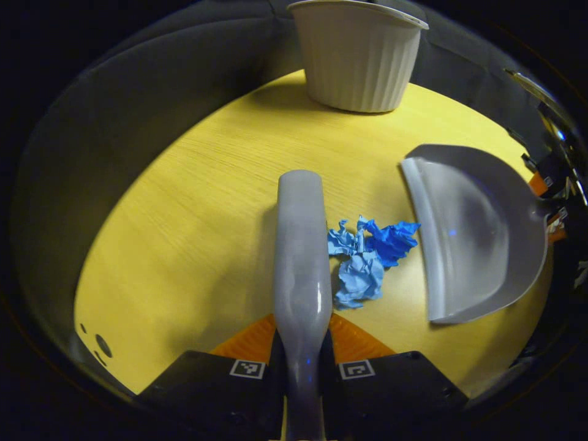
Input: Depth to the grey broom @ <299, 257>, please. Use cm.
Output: Approximately 11.8 cm
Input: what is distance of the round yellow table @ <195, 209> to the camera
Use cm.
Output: Approximately 20.8 cm
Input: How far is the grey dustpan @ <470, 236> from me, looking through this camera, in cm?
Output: Approximately 16.2 cm
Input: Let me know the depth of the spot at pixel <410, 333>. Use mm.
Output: Approximately 135 mm
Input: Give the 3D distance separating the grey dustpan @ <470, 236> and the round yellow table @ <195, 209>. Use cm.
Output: Approximately 32.9 cm
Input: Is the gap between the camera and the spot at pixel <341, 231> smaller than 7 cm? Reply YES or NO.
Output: NO
